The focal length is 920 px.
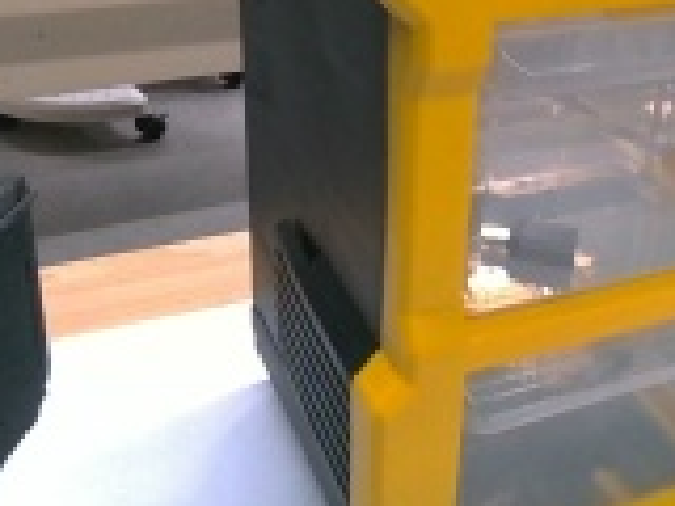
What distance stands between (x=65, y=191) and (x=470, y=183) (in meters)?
1.644

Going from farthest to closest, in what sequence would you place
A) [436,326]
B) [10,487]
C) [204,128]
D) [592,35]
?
[204,128] → [10,487] → [436,326] → [592,35]

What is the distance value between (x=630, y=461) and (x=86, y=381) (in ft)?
0.748

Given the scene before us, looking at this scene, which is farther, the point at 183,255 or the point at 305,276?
the point at 183,255

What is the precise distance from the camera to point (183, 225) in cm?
166.3

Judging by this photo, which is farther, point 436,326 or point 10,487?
point 10,487

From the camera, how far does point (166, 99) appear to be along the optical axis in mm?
2120

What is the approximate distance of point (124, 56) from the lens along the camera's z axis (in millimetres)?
1423

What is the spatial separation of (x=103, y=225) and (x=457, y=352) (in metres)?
1.502

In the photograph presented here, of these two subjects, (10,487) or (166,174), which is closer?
(10,487)

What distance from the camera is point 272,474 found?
36.1 cm

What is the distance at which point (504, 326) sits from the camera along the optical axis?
24.0 centimetres

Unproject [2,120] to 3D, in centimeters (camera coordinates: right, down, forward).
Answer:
(-73.1, -29.4, 201.5)

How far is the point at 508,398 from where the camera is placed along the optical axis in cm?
24.7

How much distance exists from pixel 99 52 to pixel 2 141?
625 mm

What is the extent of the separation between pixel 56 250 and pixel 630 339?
1440 mm

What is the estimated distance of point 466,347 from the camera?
0.760ft

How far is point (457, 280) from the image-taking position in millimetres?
220

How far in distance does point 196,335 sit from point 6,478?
10.6cm

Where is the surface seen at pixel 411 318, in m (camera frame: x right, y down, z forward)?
(0.018, 0.015, 0.222)

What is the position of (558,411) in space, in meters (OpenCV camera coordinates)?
(0.060, 0.043, 0.253)

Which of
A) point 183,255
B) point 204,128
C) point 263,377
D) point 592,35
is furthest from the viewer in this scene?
point 204,128

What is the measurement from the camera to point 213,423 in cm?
38.5
